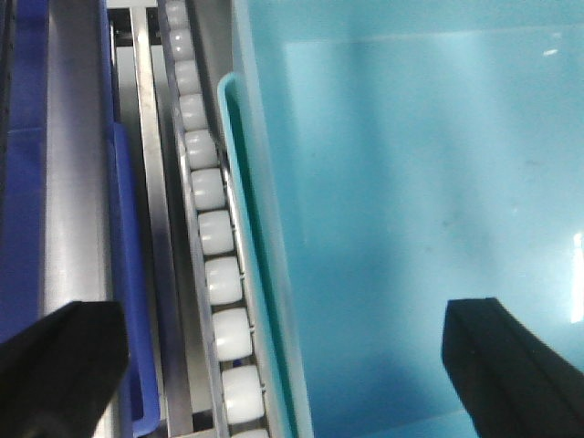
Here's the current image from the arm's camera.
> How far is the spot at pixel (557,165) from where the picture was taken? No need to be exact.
27 centimetres.
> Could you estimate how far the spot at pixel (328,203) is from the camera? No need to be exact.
25 centimetres.
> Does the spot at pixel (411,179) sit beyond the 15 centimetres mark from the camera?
Yes.
